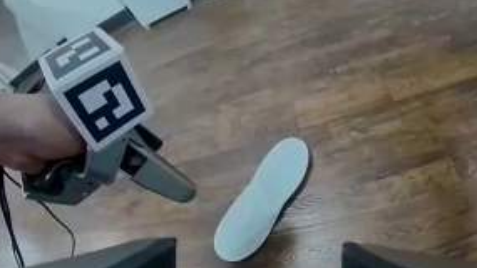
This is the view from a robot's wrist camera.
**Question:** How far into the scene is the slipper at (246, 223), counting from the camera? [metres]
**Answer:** I'd say 0.555 metres.

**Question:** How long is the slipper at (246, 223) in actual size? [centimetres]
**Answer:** It's about 33.2 centimetres long.

